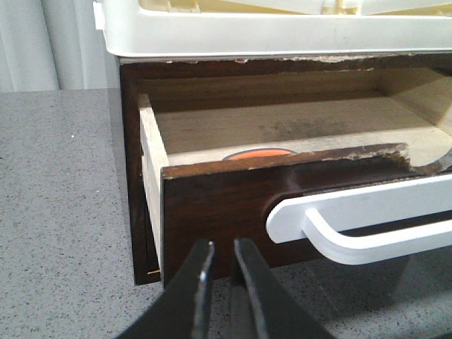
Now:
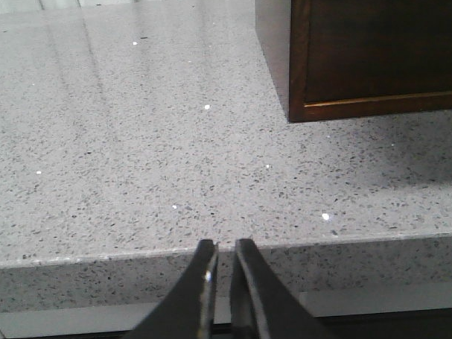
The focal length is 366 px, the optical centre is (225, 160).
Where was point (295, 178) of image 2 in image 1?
out of view
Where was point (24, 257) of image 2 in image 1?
out of view
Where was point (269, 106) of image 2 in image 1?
[121, 263]
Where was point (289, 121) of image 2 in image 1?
[136, 283]
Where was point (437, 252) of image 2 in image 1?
out of view
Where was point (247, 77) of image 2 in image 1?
[103, 221]
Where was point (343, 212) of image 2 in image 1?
out of view
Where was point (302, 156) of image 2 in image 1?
hidden
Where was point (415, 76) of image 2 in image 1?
hidden
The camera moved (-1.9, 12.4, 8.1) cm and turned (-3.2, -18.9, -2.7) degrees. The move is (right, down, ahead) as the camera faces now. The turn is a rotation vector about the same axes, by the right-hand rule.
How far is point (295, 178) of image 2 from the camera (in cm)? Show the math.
Match in image 1: out of view, so can't triangulate
Depth by eye ≈ 22.4 cm
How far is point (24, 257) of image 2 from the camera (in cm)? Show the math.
Match in image 1: out of view, so can't triangulate
Depth by eye ≈ 18.9 cm
